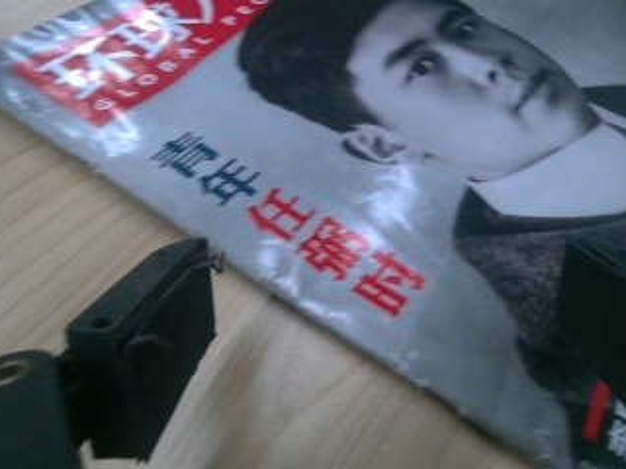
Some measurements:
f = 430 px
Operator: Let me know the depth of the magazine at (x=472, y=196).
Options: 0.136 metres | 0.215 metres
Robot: 0.136 metres
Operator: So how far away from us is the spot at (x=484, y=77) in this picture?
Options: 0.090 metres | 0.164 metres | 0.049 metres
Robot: 0.164 metres
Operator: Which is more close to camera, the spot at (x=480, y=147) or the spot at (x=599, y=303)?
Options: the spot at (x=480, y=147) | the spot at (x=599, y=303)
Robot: the spot at (x=599, y=303)
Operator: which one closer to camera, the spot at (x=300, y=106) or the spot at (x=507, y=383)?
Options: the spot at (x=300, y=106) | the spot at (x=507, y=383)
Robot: the spot at (x=507, y=383)
